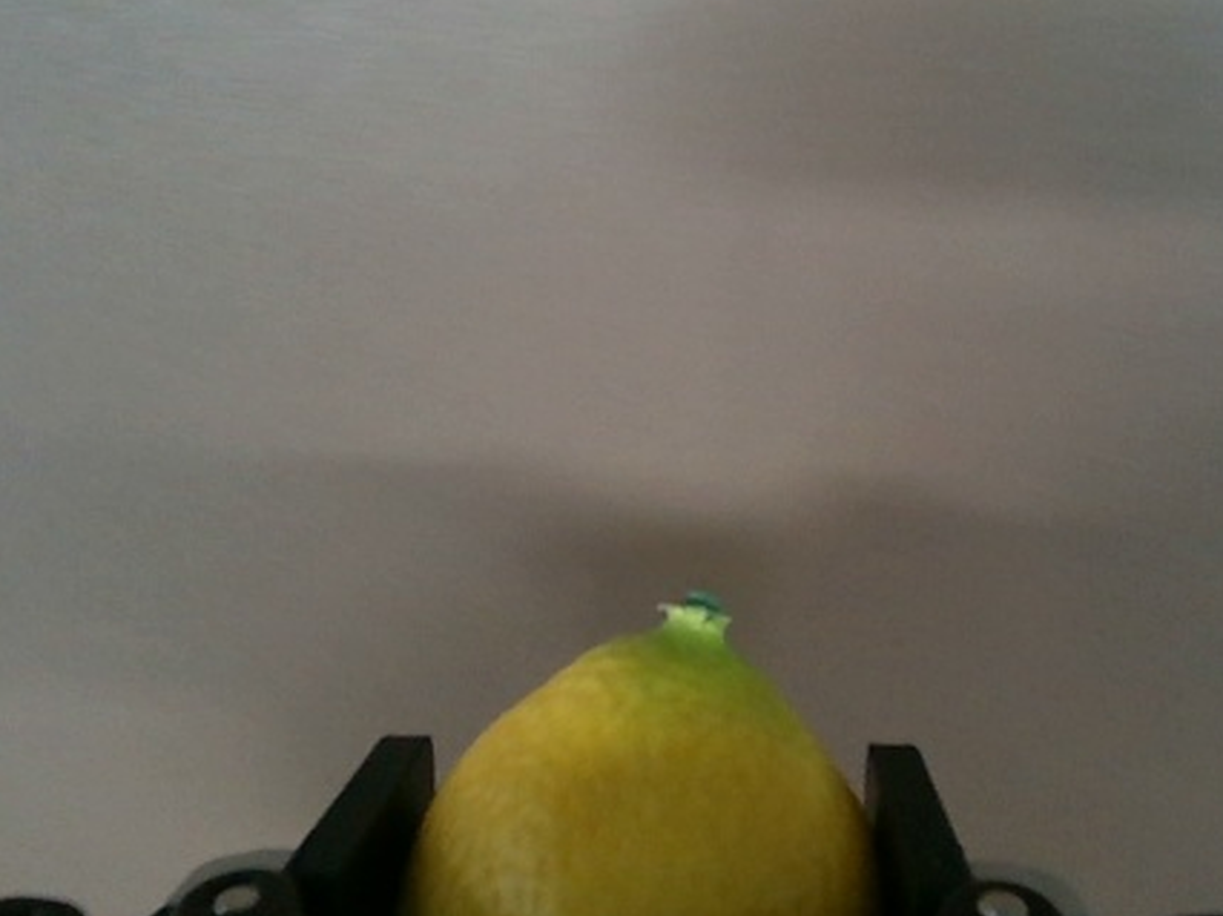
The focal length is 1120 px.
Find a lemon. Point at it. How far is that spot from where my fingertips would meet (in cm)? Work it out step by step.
Where the fingertips would meet: pixel (648, 823), depth ≈ 16.4 cm
Lemon: pixel (641, 877), depth ≈ 11.6 cm
Forward = object depth - fingertip depth = 11.6 - 16.4 = -4.8 cm
Right of the fingertips ≈ 0.2 cm
Down from the fingertips ≈ -1.2 cm
Total distance = √(forward² + right² + down²) = √((-4.8)² + 0.2² + (-1.2)²) = 5.0 cm
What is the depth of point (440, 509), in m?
0.203
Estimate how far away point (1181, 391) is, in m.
0.190
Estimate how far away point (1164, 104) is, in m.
0.176
